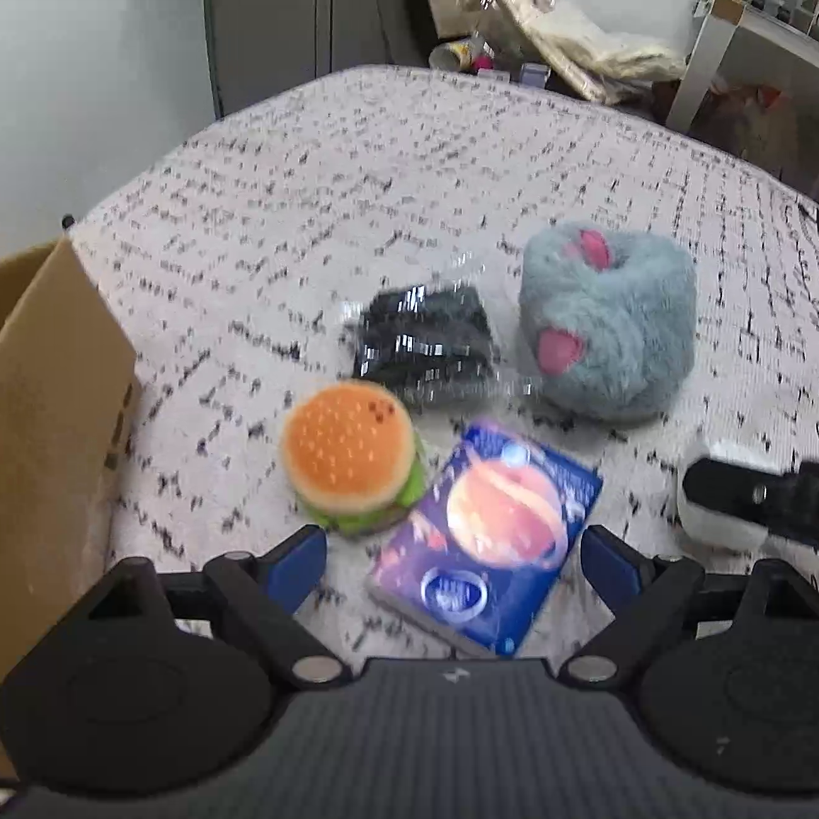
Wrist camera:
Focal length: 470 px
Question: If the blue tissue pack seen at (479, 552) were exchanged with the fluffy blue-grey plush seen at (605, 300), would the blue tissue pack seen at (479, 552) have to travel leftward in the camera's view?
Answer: no

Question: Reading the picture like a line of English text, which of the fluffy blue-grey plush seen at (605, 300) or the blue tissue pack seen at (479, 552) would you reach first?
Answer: the blue tissue pack

